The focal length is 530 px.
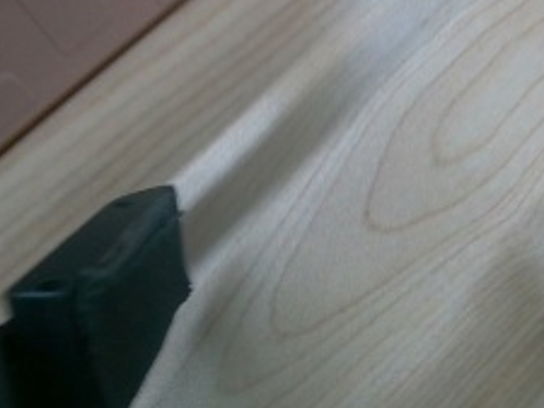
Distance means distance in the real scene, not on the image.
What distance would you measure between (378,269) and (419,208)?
1.6cm

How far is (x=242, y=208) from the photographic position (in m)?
0.12

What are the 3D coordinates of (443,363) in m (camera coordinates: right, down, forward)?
(0.034, 0.032, 0.100)

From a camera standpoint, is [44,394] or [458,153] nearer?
[44,394]

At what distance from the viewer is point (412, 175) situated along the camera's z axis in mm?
115

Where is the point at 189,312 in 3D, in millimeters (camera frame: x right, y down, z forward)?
(-17, 23, 111)

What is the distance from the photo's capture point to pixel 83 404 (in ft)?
0.23

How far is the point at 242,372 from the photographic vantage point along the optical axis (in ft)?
0.34

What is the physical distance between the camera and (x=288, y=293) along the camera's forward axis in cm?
11.0

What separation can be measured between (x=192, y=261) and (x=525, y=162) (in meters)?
0.08

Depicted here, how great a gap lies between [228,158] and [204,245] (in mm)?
21

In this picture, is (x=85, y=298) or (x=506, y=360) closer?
(x=85, y=298)

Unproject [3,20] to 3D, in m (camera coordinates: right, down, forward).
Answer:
(-0.048, -0.033, 0.103)

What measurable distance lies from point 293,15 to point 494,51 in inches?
1.99

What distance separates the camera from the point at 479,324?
0.10m

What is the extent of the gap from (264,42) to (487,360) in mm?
90

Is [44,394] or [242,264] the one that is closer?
[44,394]

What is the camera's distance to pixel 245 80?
128 millimetres

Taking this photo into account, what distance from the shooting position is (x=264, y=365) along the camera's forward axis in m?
0.10

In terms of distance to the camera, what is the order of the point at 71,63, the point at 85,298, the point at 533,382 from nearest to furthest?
the point at 85,298
the point at 533,382
the point at 71,63

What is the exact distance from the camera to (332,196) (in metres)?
0.12

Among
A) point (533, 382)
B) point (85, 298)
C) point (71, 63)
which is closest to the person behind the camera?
point (85, 298)

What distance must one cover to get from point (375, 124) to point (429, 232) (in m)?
0.03
